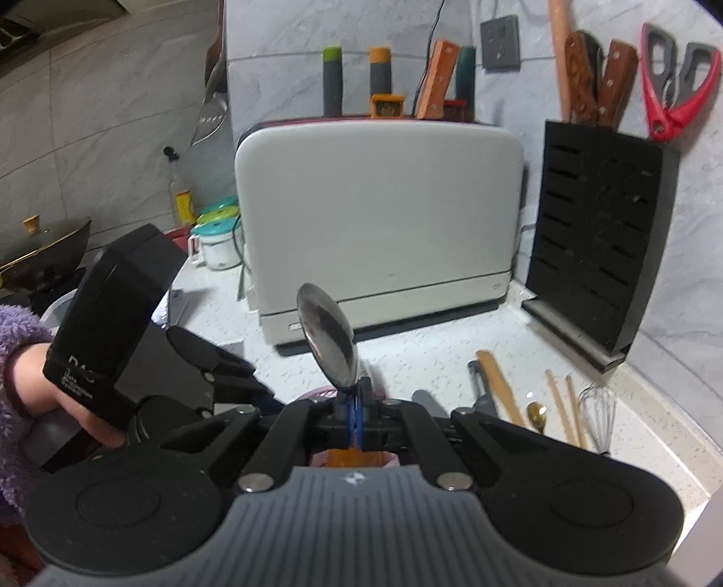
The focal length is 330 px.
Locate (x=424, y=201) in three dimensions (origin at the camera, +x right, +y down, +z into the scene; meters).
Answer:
(0.084, -0.124, 0.393)

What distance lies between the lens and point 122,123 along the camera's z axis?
0.698 metres

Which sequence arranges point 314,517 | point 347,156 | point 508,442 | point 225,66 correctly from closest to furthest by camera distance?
point 314,517 → point 508,442 → point 347,156 → point 225,66

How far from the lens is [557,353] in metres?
0.407

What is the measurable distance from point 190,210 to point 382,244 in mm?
663

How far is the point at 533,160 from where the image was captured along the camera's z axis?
0.409 metres

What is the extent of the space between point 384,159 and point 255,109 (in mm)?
216

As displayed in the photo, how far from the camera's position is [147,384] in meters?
0.141

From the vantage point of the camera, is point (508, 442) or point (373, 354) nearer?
point (508, 442)

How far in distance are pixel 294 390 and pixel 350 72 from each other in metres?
0.451

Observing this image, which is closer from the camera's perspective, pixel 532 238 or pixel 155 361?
pixel 155 361

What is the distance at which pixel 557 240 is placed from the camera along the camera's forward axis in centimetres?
34.8

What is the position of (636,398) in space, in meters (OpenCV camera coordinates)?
(0.334, 0.113, 0.287)

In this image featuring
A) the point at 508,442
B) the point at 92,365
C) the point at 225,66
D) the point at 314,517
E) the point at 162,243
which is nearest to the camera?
the point at 314,517

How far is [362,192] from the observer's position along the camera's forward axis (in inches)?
14.32

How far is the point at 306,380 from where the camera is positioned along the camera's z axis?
1.307 ft

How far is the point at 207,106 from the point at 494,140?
0.606m

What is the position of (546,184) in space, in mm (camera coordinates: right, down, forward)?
(229, -143, 343)

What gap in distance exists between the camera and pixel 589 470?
0.169 ft

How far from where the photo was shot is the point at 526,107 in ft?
1.264

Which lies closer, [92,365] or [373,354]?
[92,365]

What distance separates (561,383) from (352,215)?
0.328 m

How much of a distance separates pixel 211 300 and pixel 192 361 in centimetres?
42.8
